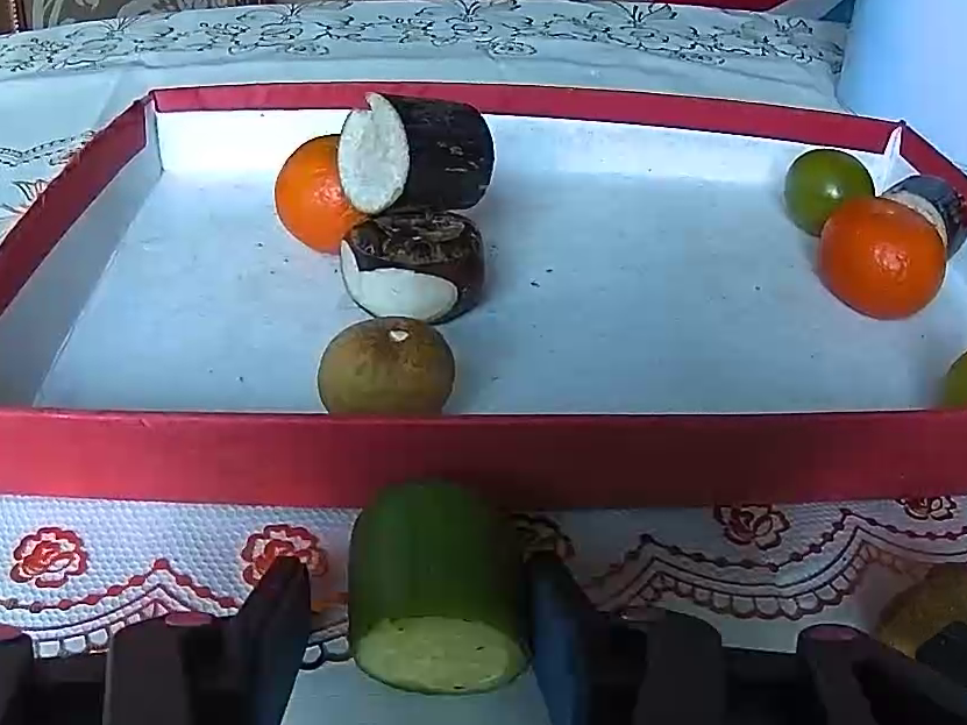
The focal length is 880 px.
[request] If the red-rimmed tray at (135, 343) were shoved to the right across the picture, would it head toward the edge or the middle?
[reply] the middle
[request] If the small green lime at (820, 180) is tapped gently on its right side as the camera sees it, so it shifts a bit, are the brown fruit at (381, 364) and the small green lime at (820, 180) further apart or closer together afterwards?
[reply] closer together
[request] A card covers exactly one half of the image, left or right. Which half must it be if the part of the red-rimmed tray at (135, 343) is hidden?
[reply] left
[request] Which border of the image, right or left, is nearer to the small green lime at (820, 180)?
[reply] right
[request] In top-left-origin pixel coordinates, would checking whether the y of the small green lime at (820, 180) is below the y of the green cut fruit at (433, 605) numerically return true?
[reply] yes
